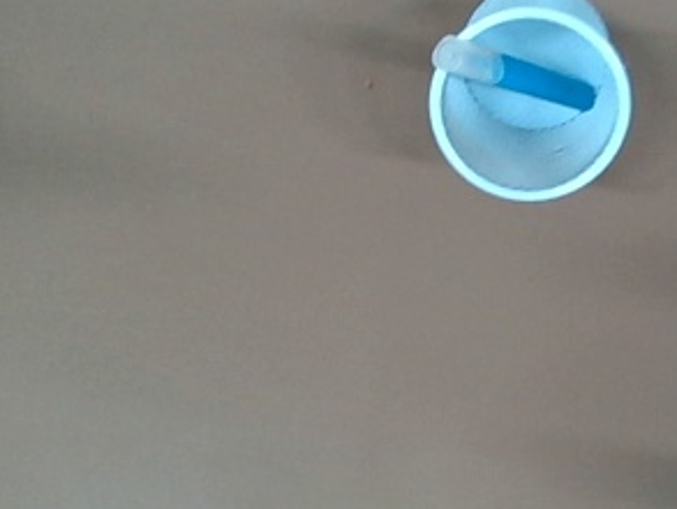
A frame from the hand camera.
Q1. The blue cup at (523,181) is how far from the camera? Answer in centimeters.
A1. The blue cup at (523,181) sits about 42.8 centimeters away.

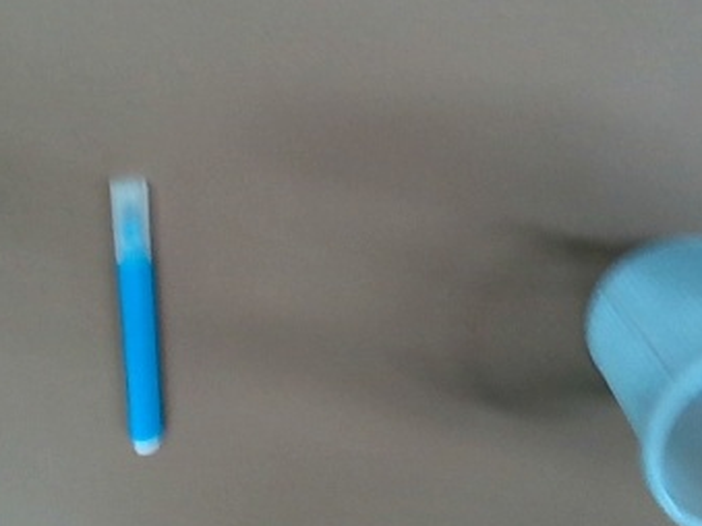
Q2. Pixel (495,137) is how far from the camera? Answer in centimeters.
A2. Pixel (495,137) sits about 33.7 centimeters away.

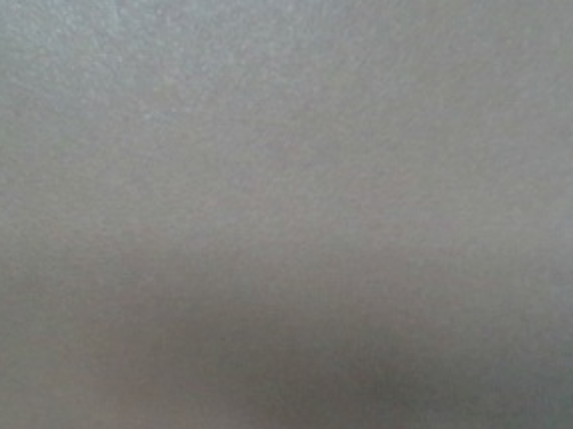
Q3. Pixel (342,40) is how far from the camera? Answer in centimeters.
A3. Pixel (342,40) sits about 14.5 centimeters away.

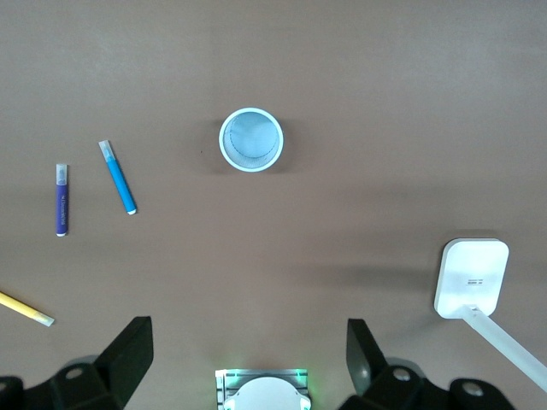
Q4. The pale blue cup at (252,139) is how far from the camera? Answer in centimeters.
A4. The pale blue cup at (252,139) sits about 55.6 centimeters away.

